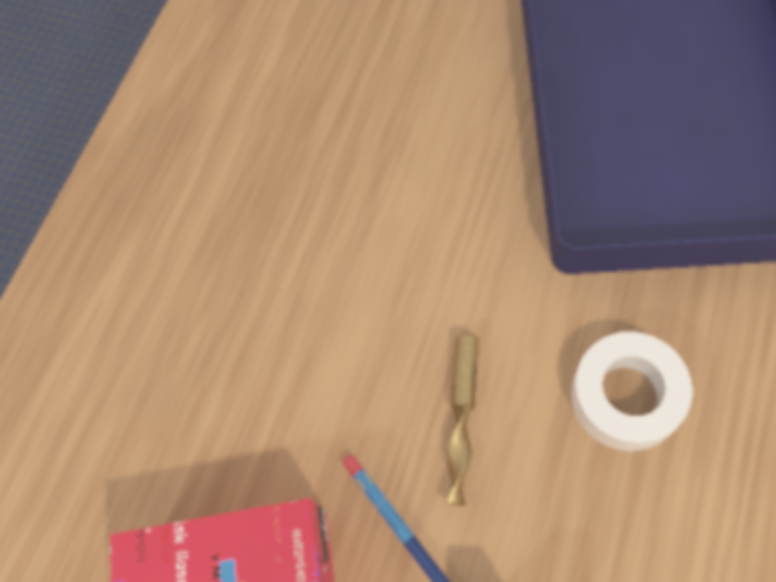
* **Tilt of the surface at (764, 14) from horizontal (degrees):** 0
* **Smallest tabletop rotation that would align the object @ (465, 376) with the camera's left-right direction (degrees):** 84
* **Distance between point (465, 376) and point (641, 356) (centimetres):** 9.1
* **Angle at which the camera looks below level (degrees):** 65
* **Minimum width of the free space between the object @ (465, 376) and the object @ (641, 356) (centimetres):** 5.0
